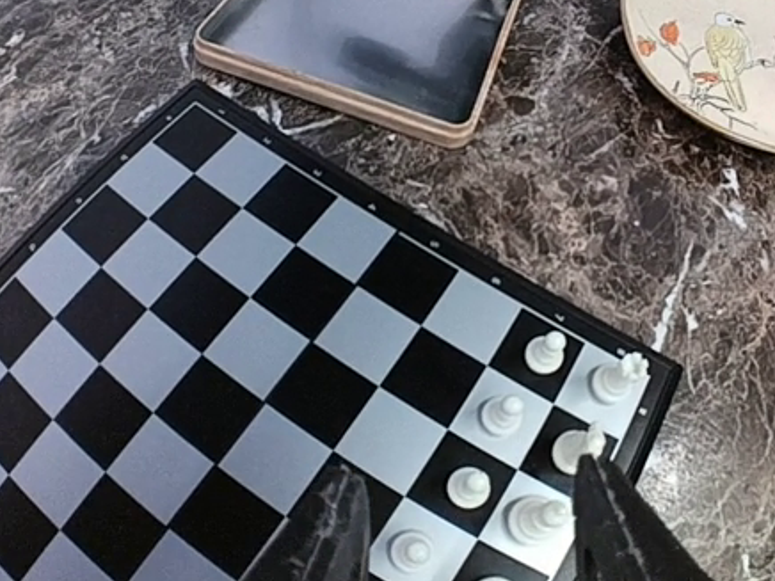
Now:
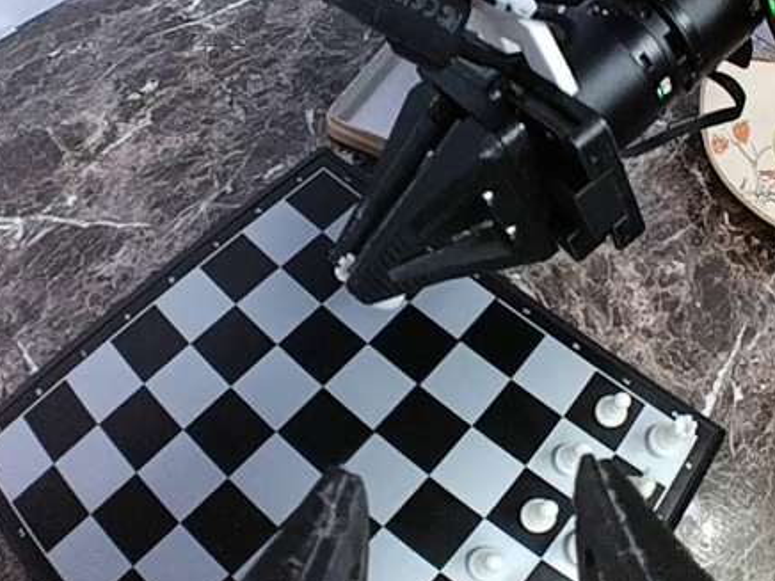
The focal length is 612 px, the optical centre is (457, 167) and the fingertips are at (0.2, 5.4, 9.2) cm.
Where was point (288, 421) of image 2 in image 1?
[166, 399]
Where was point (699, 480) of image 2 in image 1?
[657, 427]
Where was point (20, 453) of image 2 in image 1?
out of view
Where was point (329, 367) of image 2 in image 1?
[207, 330]
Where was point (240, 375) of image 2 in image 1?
[110, 350]
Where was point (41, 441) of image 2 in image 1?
out of view
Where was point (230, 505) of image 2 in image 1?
[111, 504]
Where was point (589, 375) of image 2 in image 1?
[514, 314]
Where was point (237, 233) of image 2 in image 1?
[101, 186]
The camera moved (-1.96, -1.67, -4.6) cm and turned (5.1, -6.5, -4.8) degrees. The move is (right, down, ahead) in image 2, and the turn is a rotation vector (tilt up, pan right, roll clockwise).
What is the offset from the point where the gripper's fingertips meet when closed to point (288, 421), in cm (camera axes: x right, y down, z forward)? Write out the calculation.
Same point in image 1: (166, 399)
Lens distortion: too large to triangulate
Depth ≈ 25.7 cm
Right of the camera ≈ -7.7 cm
Down from the camera ≈ 11.7 cm
From the fingertips = (right, down, depth) − fingertips = (-7.7, 11.7, 25.7) − (0.2, 5.4, 9.2) = (-7.9, 6.3, 16.5) cm
Would the fingertips close on that exact spot? no
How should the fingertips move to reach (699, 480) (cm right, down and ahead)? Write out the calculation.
Same point in image 1: (657, 427)
Lens distortion: too large to triangulate
Depth ≈ 25.6 cm
Right of the camera ≈ 11.8 cm
Down from the camera ≈ 15.3 cm
From the fingertips = (right, down, depth) − fingertips = (11.8, 15.3, 25.6) − (0.2, 5.4, 9.2) = (11.6, 9.9, 16.4) cm
Would the fingertips close on that exact spot? no
